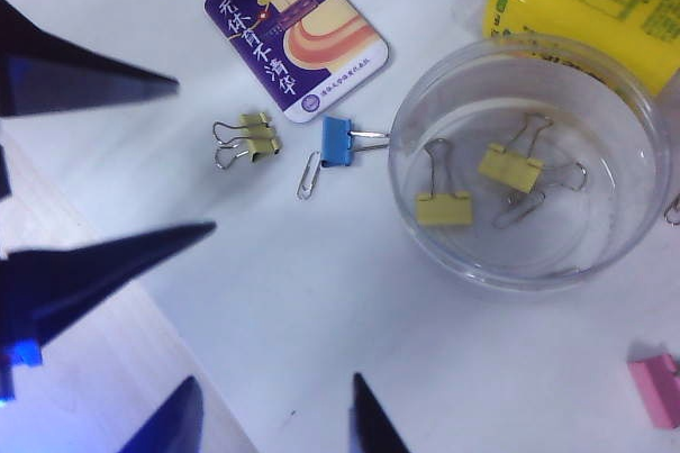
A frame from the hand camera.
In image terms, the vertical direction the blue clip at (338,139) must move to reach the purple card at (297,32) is up.
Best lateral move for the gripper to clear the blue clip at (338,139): left.
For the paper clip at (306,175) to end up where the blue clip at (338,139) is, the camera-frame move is 0.017 m right, 0.019 m up and 0.006 m back.
